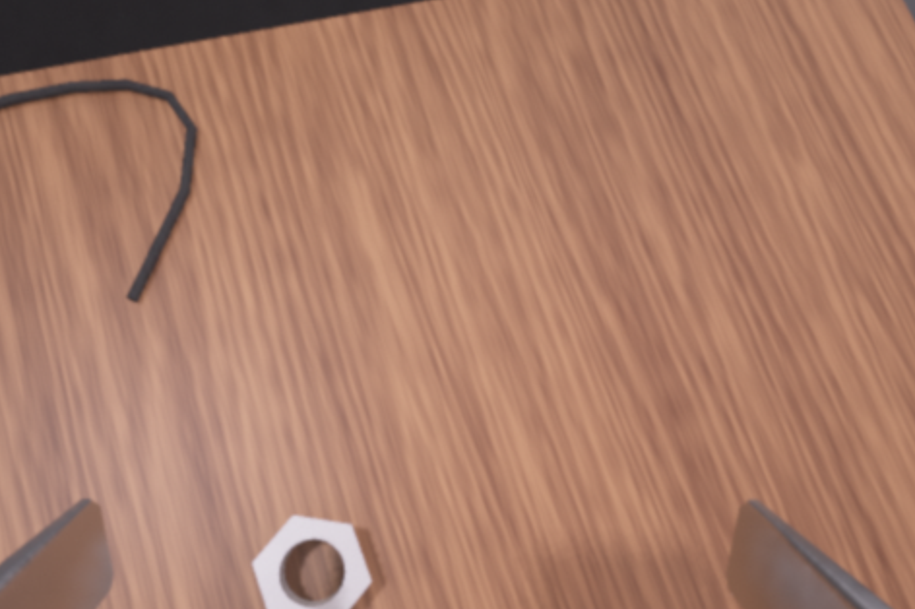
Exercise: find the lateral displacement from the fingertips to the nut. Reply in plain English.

Looks like 4.0cm left.

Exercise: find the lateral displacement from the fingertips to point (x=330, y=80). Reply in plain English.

Looks like 3.7cm left.

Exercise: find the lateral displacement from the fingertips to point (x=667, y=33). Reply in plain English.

Looks like 11.1cm right.

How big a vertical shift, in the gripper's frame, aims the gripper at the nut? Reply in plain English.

Should be 6.6cm down.

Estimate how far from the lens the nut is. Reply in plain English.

18.8cm.

